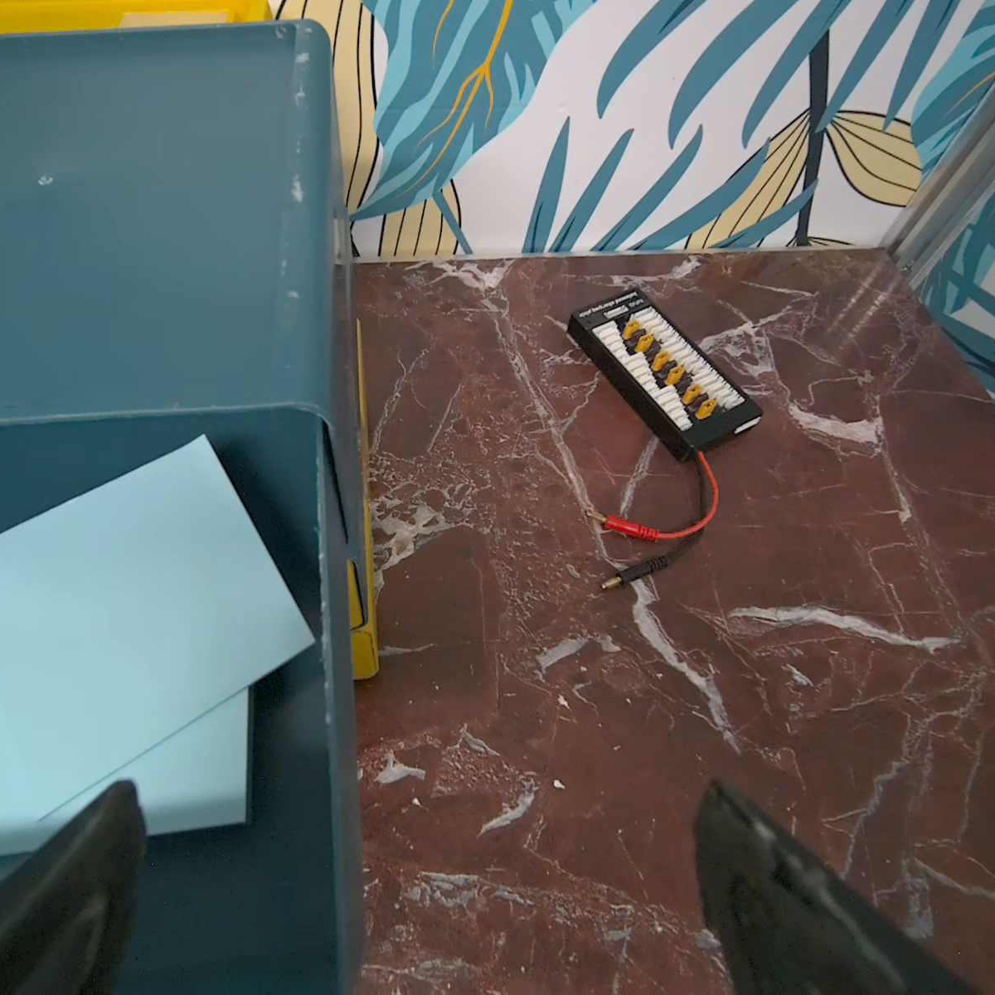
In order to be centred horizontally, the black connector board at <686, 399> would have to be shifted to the left.
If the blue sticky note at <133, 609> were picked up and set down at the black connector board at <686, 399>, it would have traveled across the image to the right.
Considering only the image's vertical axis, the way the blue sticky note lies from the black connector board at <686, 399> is down.
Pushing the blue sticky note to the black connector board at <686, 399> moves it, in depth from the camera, farther
